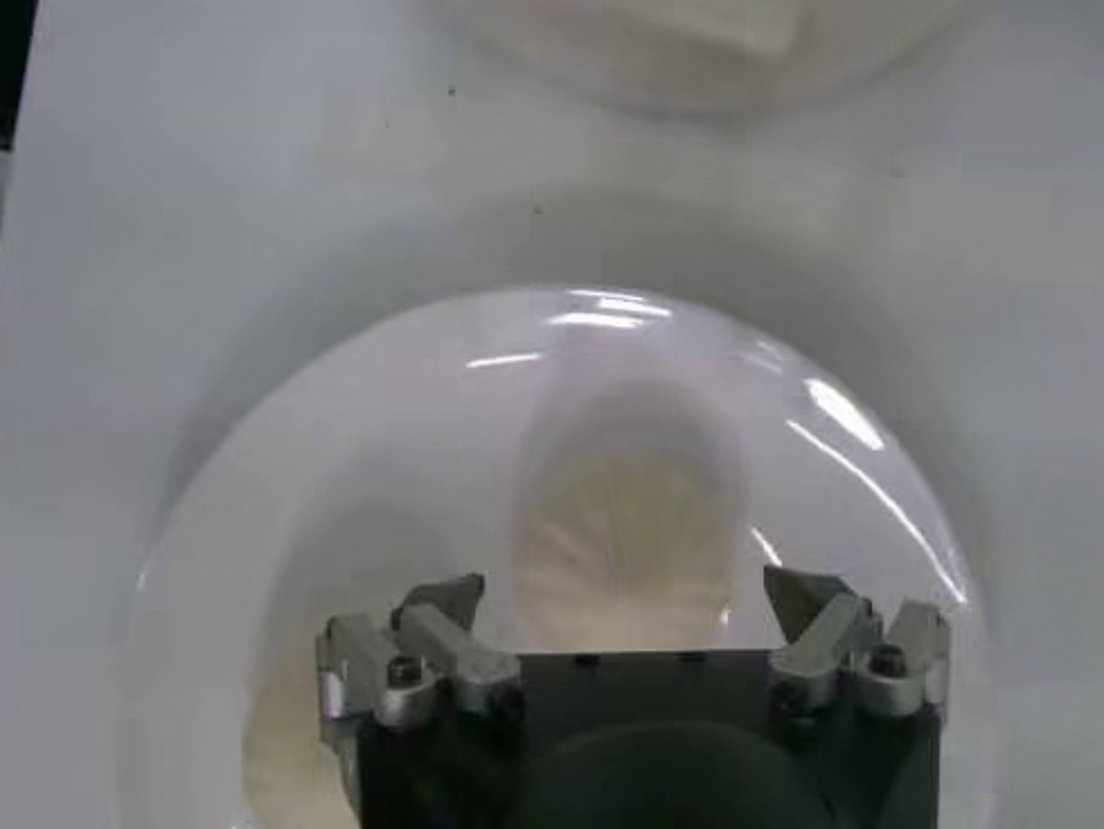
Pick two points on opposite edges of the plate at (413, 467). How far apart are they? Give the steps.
Real size ≈ 29.3 cm
Edge pixels: (151, 558), (960, 555)
Size in pixels = sqrt((960 - 151)^2 + (558 - 555)^2) = 809 px
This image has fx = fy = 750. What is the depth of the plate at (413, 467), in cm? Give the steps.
Depth = focal length * real size / size in pixels = 750 * 29.3 / 809 = 27.2 cm
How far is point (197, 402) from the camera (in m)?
0.288
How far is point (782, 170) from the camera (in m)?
0.310
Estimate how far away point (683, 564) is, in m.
0.290
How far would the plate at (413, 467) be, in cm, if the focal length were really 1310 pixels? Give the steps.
Depth = focal length * real size / size in pixels = 1310 * 29.3 / 809 = 47.4 cm
